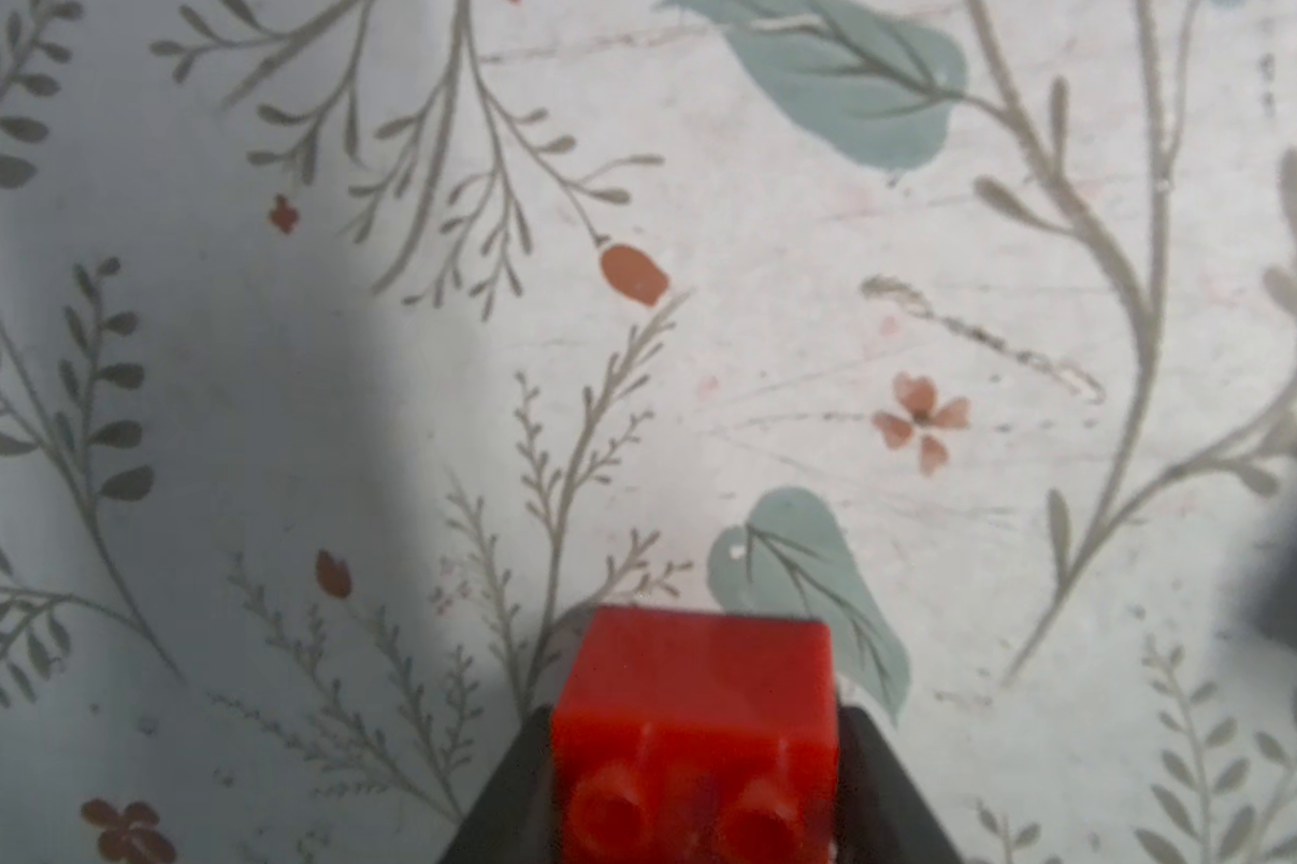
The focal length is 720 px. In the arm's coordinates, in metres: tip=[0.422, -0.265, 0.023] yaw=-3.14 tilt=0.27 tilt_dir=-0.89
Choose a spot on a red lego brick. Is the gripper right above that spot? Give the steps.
Red lego brick: pixel (696, 763)
Going straight down, the gripper lands at: (691, 740)
Offset right in the image ≈ 0.002 m
Offset up in the image ≈ 0.010 m, after correcting for the viewing angle (in raw pixels, the point is below the landing spot)
Image right, in the arm's axes = (cos(yaw), sin(yaw)) = (cos(-3.14), sin(-3.14)) = (-1.000, -0.002)
Image up, in the arm's axes = (-sin(yaw), cos(yaw)) = (0.002, -1.000)
Move = offset right × image right + offset up × image up = 0.002 × (-1.000, -0.002) + 0.010 × (0.002, -1.000) = (-0.002, -0.010) m
Goal = tip + move = (0.422, -0.265) + (-0.002, -0.010) = (0.420, -0.275) m
Length of the move = √((-0.002)² + (-0.010)²) = 0.010 m
Lined up (within 0.02 m)? 0.010 < 0.02, so yes
